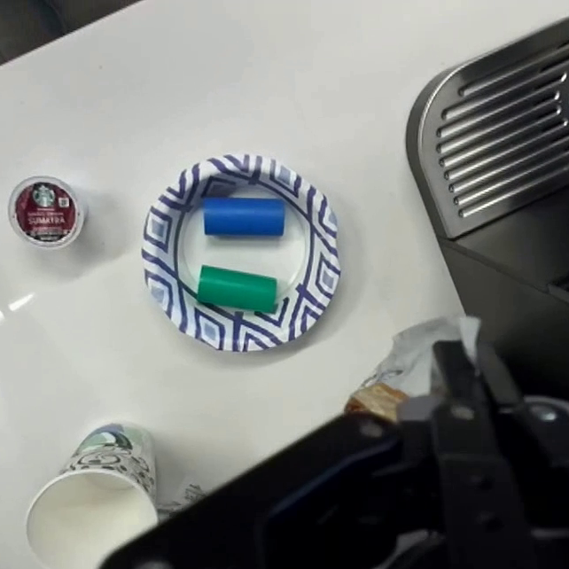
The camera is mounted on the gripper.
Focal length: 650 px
0.1 m wide hole, the coffee pod pass or not
Answer: yes
From where the camera stands, is the packet or the paper cup closer? Tell me briefly.
Answer: The packet, it seems.
Give me the depth of the patterned plate. I need it in m. Tell me briefly.
Answer: The depth is 0.491 m.
please estimate depth for the coffee pod
I need it in m. Tell me briefly.
Answer: 0.453 m from the camera.
